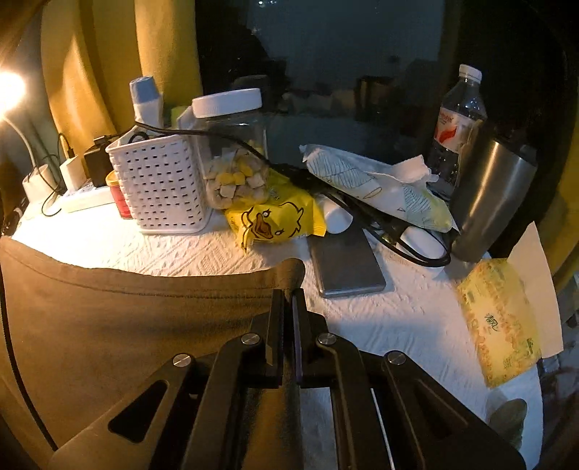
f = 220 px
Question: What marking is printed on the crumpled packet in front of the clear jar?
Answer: A cartoon character's face

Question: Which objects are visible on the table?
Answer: The table holds a basket, a lidded jar, several packets, a dark flat device, a plastic bottle, a tumbler and some cables, among other items.

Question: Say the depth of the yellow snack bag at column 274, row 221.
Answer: The yellow snack bag at column 274, row 221 appears at a camera distance of 20.7 cm.

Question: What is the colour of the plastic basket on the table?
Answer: The plastic basket is white.

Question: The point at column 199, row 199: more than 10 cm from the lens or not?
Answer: Yep

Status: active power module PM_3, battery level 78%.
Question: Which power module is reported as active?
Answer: The active power module is PM_3.

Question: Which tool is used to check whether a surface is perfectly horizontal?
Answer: A spirit level

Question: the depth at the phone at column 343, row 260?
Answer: In this image, the depth of the phone at column 343, row 260 is roughly 21.0 cm.

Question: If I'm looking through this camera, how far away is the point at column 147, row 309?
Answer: In this image, the depth of the point at column 147, row 309 is roughly 15.0 cm.

